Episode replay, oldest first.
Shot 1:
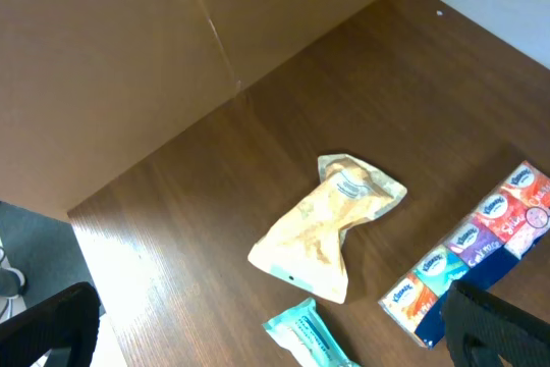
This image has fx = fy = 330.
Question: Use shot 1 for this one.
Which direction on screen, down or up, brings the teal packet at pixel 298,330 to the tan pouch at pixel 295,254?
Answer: up

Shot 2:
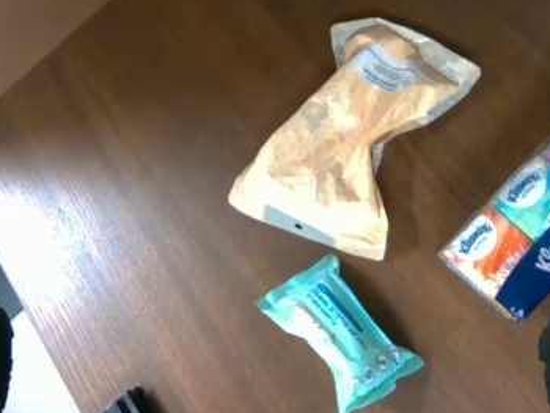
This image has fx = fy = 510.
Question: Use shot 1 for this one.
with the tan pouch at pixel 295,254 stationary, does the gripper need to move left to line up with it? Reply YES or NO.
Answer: NO

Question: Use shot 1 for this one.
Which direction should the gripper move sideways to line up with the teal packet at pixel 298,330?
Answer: right

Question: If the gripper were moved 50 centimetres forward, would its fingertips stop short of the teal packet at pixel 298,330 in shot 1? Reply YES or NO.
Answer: NO

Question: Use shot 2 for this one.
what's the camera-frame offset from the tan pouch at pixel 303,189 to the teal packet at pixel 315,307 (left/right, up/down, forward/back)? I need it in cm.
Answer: right by 0.8 centimetres / down by 9.2 centimetres / back by 3.4 centimetres

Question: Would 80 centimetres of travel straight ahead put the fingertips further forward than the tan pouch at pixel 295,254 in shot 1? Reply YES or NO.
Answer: YES

